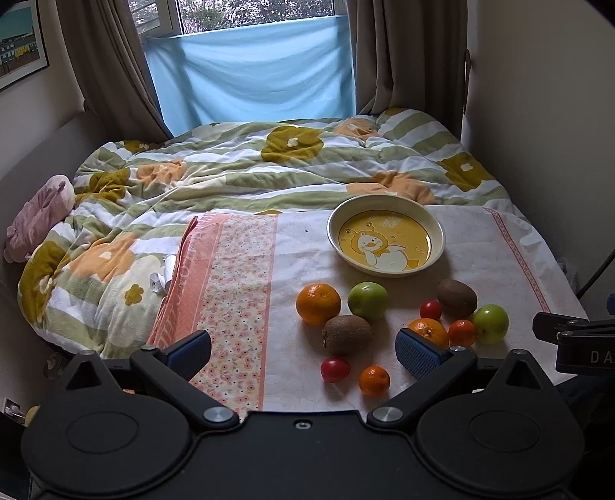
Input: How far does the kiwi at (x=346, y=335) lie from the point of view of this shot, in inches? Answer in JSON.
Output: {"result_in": 13.2}
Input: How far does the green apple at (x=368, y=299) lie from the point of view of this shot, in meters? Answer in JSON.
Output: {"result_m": 0.360}
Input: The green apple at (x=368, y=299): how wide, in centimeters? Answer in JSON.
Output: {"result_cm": 5.3}
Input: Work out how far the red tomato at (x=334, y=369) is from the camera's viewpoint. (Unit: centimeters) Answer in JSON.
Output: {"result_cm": 32.4}
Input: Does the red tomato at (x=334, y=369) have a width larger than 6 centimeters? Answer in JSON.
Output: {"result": false}
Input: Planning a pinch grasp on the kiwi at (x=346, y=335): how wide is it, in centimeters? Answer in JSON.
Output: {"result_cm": 6.3}
